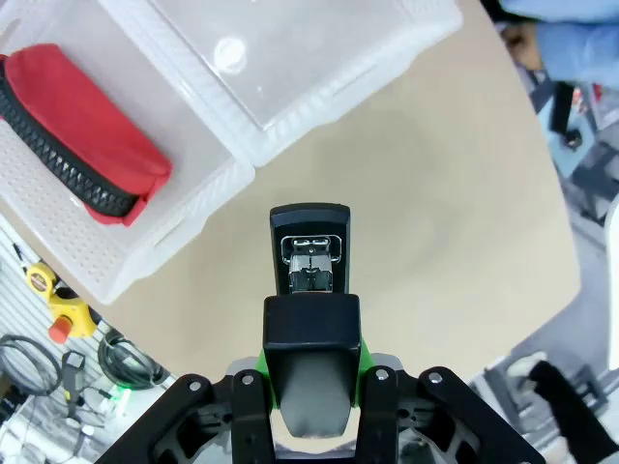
(1) how far away is the empty basket seen at 291,58 from the camera in this shot
Use cm.
Solution: 29.9
(2) how far away is the surface at 112,23 from the camera in this shot
Use cm.
Solution: 26.0
(3) how far away is the surface at 588,223 from the camera in this shot
Use cm.
Solution: 144.9
(4) how far away is the surface at 253,58 from the camera in this shot
Use cm.
Solution: 29.6
(5) how far away is the surface at 562,134 from the camera in this shot
Use cm.
Solution: 81.3
